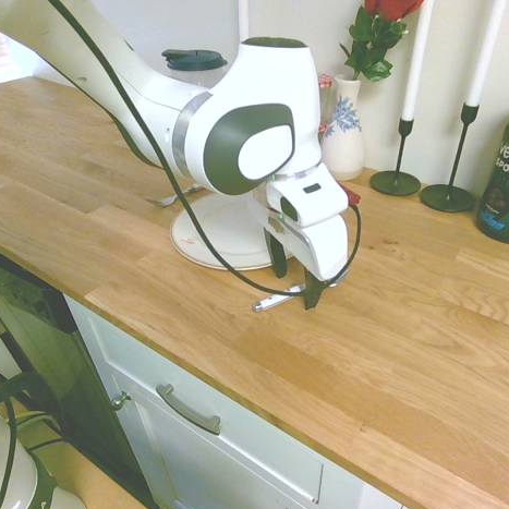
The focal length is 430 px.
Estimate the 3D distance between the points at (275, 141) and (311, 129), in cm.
7.2
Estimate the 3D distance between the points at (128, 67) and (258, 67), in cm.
12.1
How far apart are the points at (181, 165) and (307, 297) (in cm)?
26.4
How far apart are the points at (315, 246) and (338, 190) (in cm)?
7.0
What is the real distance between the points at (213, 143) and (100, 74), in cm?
11.6
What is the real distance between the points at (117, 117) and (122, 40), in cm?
7.0
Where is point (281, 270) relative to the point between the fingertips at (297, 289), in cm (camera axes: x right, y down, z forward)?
-2.3, -2.8, 2.1
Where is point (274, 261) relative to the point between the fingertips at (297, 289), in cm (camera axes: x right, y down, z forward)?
-3.5, -4.3, 0.8
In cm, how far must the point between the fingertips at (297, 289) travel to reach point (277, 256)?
5.8
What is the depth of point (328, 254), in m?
0.50
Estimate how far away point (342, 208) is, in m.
0.49
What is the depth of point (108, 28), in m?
0.37
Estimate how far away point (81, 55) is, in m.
0.36
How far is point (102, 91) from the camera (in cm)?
39.1
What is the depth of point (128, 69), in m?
0.40
